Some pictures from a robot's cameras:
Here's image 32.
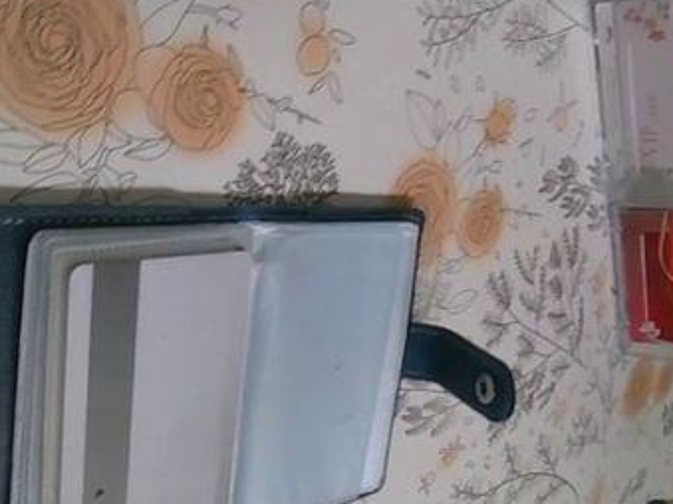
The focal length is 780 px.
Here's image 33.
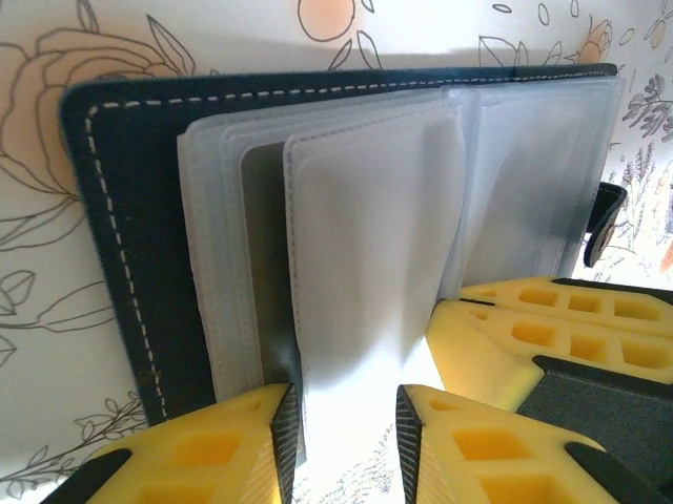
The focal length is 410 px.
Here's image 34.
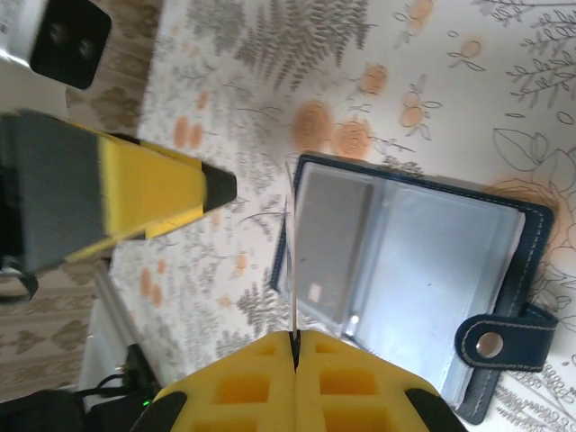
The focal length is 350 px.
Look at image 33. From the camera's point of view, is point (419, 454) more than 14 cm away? Nope.
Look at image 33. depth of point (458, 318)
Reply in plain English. The camera is 11.2 cm from point (458, 318).
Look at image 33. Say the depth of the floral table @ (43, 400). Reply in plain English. Estimated at 7.2 cm.
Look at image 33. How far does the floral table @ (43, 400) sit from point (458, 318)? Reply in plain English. 9.5 cm
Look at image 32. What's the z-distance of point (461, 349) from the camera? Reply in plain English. Looks like 28.0 cm.
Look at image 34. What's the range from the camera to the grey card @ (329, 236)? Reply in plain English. It's about 22.1 cm away.
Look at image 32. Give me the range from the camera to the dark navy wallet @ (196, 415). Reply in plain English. It's 20.1 cm away.
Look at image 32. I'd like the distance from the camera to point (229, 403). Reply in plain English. Somewhere near 21.0 cm.
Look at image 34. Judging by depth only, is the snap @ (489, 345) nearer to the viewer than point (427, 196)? Yep.
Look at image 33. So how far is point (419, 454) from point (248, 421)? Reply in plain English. Best guess: 3.0 cm.
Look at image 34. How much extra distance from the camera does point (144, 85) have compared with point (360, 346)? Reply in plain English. Something like 35.6 cm.
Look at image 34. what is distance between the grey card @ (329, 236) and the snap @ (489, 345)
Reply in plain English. That's roughly 11.0 cm.
